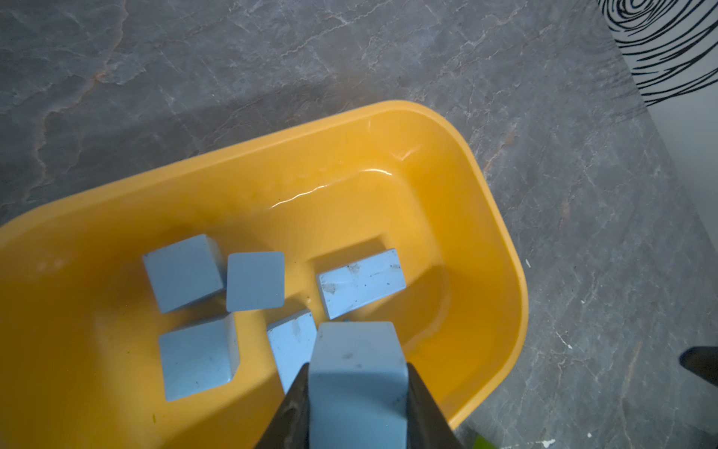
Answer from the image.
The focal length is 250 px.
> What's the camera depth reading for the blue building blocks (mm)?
173
